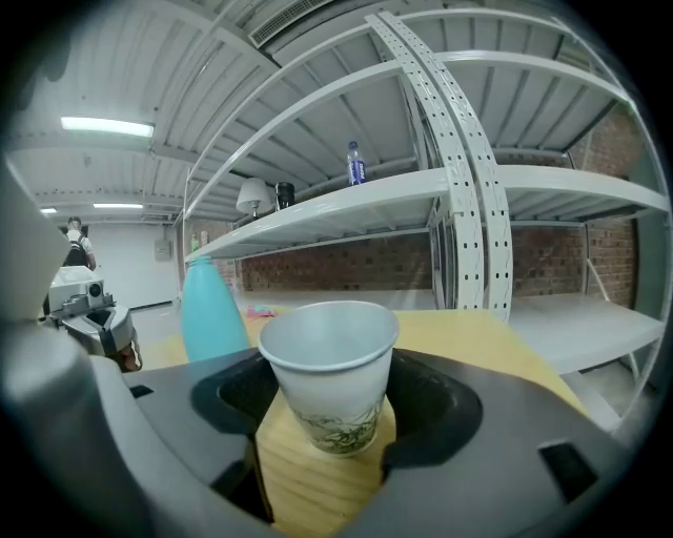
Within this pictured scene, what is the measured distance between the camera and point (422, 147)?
561mm

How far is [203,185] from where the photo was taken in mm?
2234

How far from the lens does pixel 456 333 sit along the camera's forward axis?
0.650 ft

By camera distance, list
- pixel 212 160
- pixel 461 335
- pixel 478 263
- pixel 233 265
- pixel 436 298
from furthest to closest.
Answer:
1. pixel 233 265
2. pixel 212 160
3. pixel 436 298
4. pixel 478 263
5. pixel 461 335

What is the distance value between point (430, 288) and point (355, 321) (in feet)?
2.974

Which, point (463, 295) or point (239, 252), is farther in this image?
point (239, 252)

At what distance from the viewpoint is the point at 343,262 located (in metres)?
1.095

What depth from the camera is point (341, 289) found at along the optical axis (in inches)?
44.10

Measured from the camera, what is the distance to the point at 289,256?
134.2 cm

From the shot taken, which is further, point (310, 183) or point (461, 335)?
point (310, 183)

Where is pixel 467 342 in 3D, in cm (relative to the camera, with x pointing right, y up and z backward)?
(18.6, -10.0, -17.1)

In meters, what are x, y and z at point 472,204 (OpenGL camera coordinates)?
(0.257, 0.122, -0.225)

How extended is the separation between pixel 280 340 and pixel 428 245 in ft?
3.078

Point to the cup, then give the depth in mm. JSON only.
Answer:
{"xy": [327, 356], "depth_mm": 100}

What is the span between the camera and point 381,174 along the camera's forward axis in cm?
90.8

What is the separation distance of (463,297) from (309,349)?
1.005ft

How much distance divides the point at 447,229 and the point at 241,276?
79.76 inches

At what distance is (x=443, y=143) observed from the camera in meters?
0.232
